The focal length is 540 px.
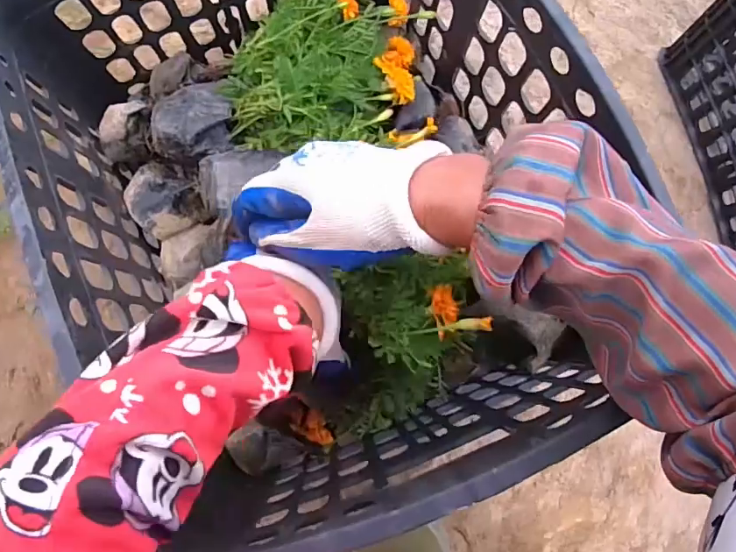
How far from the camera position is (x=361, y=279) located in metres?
0.371

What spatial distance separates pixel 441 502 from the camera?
0.839ft

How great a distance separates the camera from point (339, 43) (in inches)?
17.49

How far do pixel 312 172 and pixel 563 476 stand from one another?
440 millimetres

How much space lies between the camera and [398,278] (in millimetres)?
341

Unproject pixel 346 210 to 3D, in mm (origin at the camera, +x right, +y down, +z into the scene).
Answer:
(-10, -32, 266)

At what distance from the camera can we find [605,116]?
302 millimetres

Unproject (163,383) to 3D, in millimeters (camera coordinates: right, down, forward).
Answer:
(-88, 46, 218)

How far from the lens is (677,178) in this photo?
0.571 metres

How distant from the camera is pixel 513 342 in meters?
0.463

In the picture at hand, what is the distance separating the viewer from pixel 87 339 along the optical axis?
27.8 centimetres

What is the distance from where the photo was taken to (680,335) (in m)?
0.206

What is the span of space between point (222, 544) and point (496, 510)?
0.348 m

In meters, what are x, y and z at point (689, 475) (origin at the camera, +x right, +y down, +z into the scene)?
(0.157, 0.083, 0.207)
